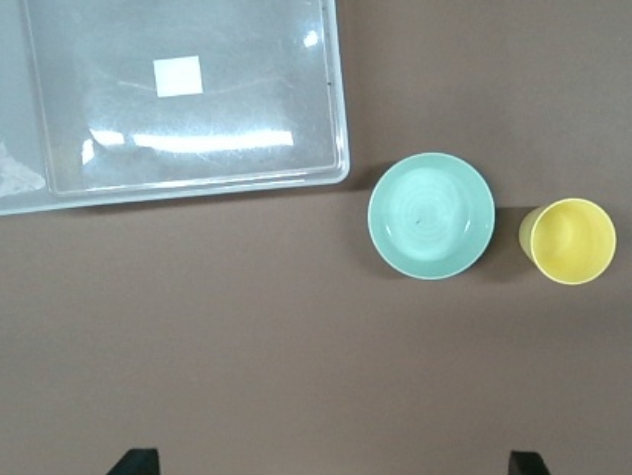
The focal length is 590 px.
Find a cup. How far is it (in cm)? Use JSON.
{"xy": [568, 237], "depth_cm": 58.3}
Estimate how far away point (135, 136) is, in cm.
58.9
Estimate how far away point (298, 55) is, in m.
0.579
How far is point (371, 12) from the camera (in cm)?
57.4
